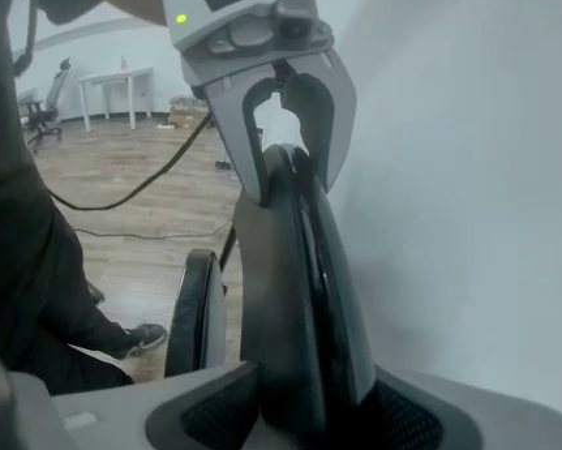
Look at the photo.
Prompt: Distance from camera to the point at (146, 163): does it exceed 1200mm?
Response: yep

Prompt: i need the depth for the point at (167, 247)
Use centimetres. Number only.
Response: 129.6

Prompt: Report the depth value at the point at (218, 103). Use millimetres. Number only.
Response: 133

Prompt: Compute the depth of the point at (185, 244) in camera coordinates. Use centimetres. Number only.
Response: 133.1

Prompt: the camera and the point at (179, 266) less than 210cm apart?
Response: yep

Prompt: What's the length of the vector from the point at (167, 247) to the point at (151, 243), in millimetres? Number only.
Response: 129

